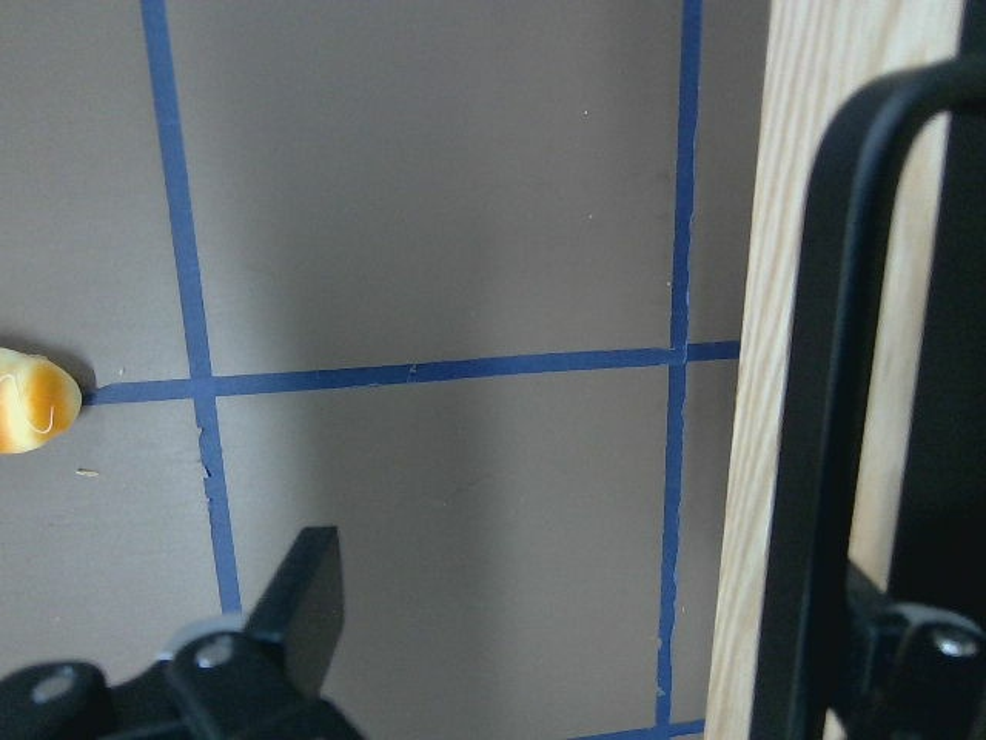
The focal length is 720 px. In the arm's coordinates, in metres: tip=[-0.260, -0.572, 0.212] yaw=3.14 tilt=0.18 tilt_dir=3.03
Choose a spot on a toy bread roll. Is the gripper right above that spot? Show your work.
Toy bread roll: at (39, 393)
Where the gripper would land: (462, 353)
Gap right in the image ≈ -0.186 m
Gap up in the image ≈ -0.003 m
Image right, in the arm's axes = (cos(yaw), sin(yaw)) = (cos(3.14), sin(3.14)) = (-1.000, 0.002)
Image up, in the arm's axes = (-sin(yaw), cos(yaw)) = (-0.002, -1.000)
Move = gap right × image right + gap up × image up = -0.186 × (-1.000, 0.002) + (-0.003) × (-0.002, -1.000) = (0.186, 0.003) m
Goal = tip + move = (-0.260, -0.572) + (0.186, 0.003) = (-0.074, -0.569) m
Distance to move = √(0.186² + 0.003²) = 0.186 m
Lined up (within 0.02 m)? 0.186 ≥ 0.02, so no
